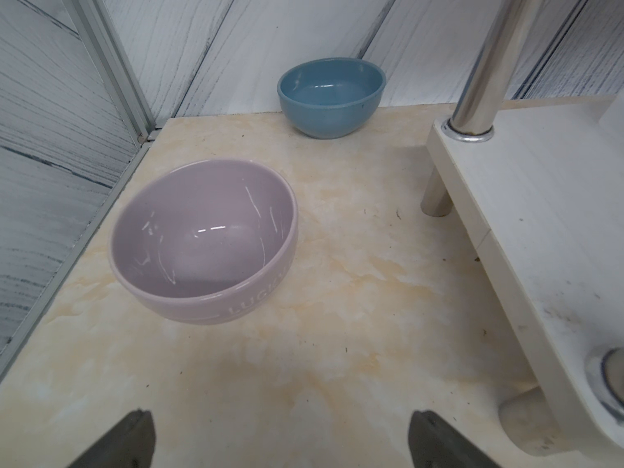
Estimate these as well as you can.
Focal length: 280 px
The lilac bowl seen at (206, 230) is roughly one hundred ten millimetres across.
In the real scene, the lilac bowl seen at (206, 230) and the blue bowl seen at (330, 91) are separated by two hundred fifty-four millimetres, point to point.
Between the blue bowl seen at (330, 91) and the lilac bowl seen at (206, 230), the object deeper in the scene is the blue bowl.
